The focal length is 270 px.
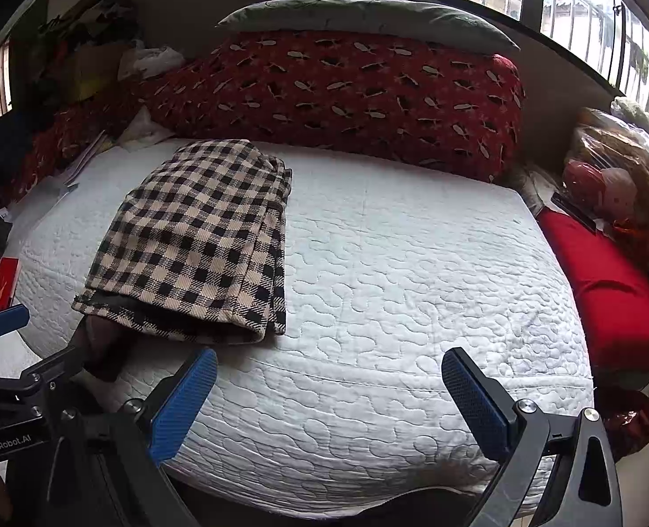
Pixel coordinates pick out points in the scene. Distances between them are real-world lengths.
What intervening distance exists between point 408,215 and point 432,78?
33.1 centimetres

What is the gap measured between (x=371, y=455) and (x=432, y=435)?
5.7cm

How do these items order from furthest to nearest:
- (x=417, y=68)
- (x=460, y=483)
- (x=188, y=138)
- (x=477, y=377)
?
(x=188, y=138) → (x=417, y=68) → (x=460, y=483) → (x=477, y=377)

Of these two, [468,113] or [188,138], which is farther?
[188,138]

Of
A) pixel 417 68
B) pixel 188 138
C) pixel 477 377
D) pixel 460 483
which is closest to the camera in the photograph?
pixel 477 377

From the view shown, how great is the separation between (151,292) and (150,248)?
0.04 m

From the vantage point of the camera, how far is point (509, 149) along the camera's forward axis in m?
0.50

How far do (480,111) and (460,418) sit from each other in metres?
0.59

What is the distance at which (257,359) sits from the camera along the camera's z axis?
0.23 metres

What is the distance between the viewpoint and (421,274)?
31.3cm

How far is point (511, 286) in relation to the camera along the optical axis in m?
0.30

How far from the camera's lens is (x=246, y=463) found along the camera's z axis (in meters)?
0.18

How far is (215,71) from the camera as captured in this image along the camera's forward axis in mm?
515

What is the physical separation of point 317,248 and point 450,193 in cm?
29.6

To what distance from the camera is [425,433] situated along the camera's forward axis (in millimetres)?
191

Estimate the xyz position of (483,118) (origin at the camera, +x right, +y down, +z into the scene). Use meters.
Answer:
(0.354, -0.324, 0.467)

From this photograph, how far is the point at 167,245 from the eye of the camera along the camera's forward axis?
20.4 centimetres

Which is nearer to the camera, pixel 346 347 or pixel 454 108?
pixel 346 347

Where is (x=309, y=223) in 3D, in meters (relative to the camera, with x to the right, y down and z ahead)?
(-0.021, -0.054, 0.367)

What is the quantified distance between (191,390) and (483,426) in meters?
0.11

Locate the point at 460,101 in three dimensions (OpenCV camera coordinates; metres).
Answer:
(0.292, -0.351, 0.458)

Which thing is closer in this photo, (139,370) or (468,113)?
(139,370)

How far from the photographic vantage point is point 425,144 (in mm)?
551
